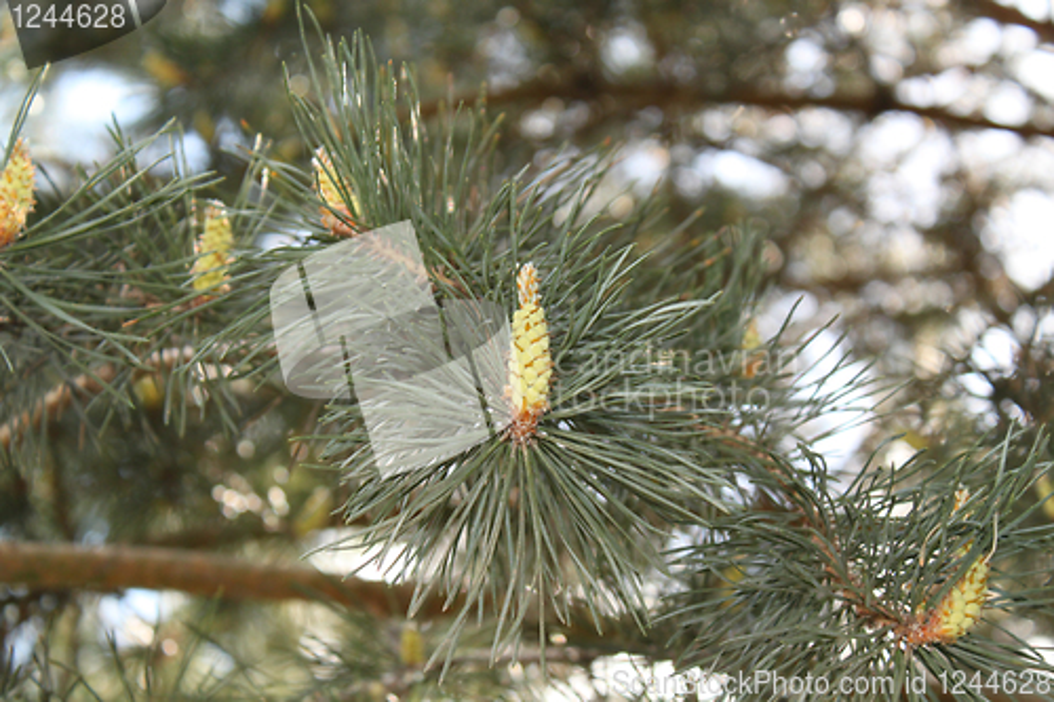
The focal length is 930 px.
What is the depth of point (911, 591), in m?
0.239
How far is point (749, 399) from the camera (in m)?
0.308
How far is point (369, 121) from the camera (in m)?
0.250
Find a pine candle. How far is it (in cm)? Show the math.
Pixel: (528, 359)
Edge pixels: (528, 439), (530, 264)
Span in pixels = √((530 − 528)² + (439 − 264)²) = 175 px
Real span ≈ 4.3 cm
Distance from the camera = focal length × real span ÷ span in pixels = 930 × 4.3 ÷ 175 = 22.9 cm
